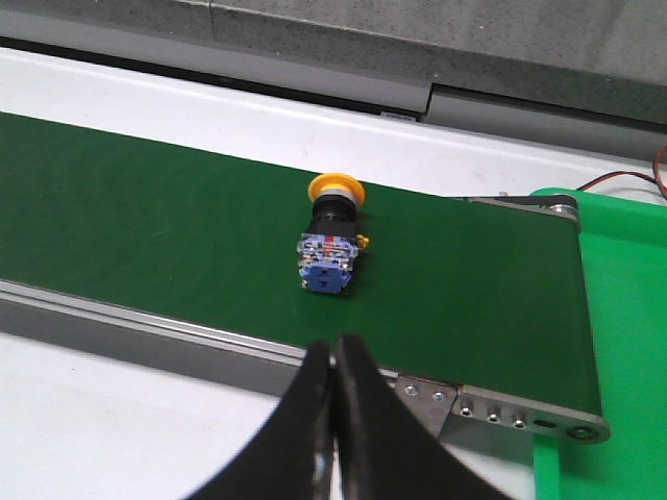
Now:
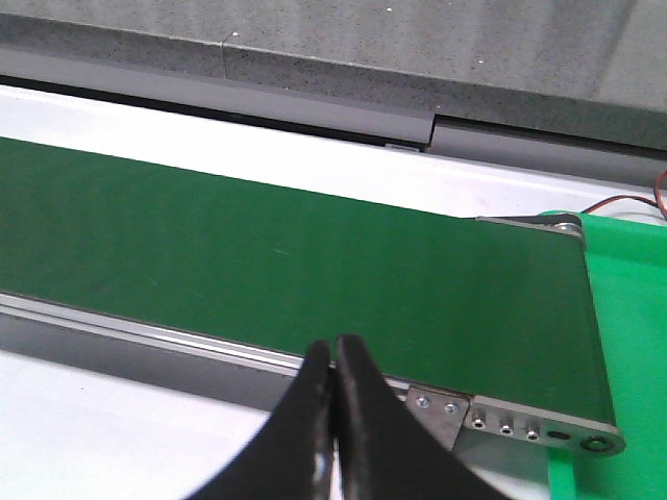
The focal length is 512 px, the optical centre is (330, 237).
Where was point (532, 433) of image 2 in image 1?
[519, 422]
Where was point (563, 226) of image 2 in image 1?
[558, 208]
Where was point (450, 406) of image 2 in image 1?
[439, 395]
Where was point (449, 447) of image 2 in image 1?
[437, 431]
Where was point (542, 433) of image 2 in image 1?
[529, 422]
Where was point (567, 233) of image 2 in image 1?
[562, 216]
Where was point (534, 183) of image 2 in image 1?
[531, 156]
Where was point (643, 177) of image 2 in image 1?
[642, 151]
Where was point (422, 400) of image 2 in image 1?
[411, 388]
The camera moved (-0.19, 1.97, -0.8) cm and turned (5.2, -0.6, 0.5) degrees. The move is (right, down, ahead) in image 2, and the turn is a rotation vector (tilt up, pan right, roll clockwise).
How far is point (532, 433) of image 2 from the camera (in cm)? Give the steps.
Match in image 1: (519, 422)
Lens distortion: small
With the camera's turn undone = (519, 422) rotated by (-5.2, 0.6, -0.5) degrees = (534, 476)
Parallax in y = 476 - 433 = 43 px
Pixels from centre = 476 - 237 = 239 px
Depth = (focal length * move down - pixels from centre * move ahead) / parallax = (512 * 1.97 - 239 * (-0.8)) / 43 = (1008.64 - (-191.2)) / 43 = 1199.84 / 43 = 27.9 cm
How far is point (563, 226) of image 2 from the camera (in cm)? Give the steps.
Match in image 1: (558, 208)
Lens distortion: small
With the camera's turn undone = (558, 208) rotated by (-5.2, 0.6, -0.5) degrees = (564, 252)
Parallax in y = 252 - 226 = 26 px
Pixels from centre = 252 - 237 = 15 px
Depth = (focal length * move down - pixels from centre * move ahead) / parallax = (512 * 1.97 - 15 * (-0.8)) / 26 = (1008.64 - (-12)) / 26 = 1020.64 / 26 = 39.3 cm
